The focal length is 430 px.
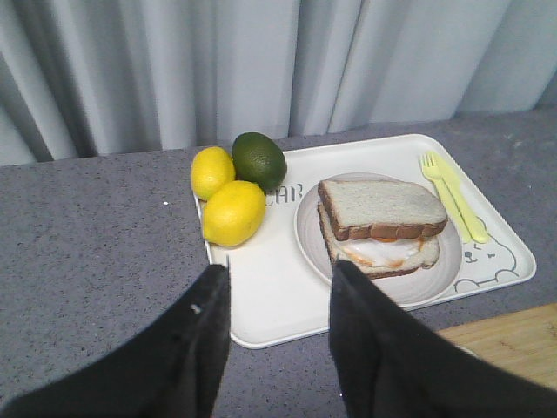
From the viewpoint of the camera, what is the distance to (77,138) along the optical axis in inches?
23.77

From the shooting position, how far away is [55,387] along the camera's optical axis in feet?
0.205

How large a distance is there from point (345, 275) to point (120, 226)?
453 mm

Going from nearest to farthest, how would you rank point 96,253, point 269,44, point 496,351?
point 496,351 → point 96,253 → point 269,44

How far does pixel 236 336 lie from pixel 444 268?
0.260 meters

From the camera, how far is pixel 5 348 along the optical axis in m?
0.400

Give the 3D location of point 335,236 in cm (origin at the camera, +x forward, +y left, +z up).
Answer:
(47.1, -6.2, -5.1)

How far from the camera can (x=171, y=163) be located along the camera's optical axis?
591 mm

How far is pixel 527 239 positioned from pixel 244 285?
375 mm

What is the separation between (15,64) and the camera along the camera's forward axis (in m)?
0.476

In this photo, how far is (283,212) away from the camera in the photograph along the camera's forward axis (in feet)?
1.794

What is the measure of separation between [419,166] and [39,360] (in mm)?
524

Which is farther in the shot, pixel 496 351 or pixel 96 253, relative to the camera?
pixel 96 253

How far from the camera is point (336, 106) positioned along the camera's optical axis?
644mm

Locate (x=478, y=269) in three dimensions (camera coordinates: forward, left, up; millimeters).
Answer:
(516, -239, -96)

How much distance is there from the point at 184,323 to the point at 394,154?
60.2cm

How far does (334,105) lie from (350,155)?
79mm

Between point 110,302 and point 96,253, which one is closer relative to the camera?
point 110,302

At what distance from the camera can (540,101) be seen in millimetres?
784

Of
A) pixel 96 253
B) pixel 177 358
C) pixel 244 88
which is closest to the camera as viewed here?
pixel 177 358

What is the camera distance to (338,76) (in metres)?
0.599

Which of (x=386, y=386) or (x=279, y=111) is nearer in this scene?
(x=386, y=386)

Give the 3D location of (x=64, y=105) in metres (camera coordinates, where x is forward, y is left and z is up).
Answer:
(0.560, 0.279, 0.109)
